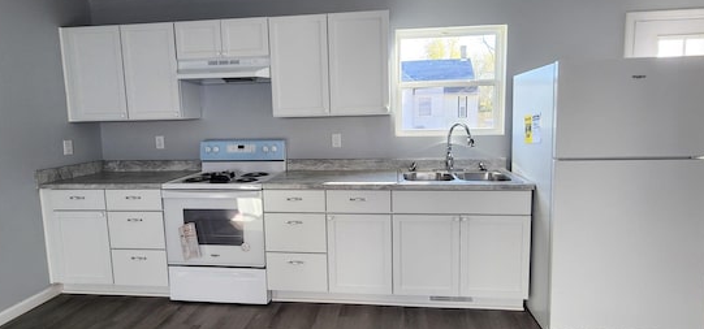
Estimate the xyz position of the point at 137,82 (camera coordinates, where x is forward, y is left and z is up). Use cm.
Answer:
(281, 171, 66)

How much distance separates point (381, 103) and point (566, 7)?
1612 mm

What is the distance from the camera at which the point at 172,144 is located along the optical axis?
3197 mm

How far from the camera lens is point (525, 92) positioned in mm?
2352

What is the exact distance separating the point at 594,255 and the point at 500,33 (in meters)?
1.77

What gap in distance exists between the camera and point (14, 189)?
8.19 ft

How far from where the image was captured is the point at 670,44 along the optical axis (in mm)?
2628

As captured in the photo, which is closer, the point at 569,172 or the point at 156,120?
the point at 569,172

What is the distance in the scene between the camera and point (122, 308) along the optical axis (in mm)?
2599

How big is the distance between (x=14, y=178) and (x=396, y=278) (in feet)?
9.05

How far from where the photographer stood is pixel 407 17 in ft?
9.16

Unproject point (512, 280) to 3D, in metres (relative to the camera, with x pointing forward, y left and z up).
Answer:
(2.36, -1.07, -0.77)

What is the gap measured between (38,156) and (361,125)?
2.47 meters

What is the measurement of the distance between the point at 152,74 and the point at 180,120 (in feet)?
1.53

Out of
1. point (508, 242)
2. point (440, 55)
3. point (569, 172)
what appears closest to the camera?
point (569, 172)

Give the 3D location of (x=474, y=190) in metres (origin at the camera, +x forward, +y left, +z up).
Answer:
(2.30, -0.80, -0.17)

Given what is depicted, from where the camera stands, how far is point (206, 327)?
234 cm

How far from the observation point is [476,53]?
2858 mm

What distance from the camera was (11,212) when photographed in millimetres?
2469

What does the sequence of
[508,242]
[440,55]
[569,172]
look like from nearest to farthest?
1. [569,172]
2. [508,242]
3. [440,55]

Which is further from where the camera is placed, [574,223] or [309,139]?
[309,139]

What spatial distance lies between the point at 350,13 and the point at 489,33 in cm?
115

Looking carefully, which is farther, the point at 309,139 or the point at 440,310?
the point at 309,139
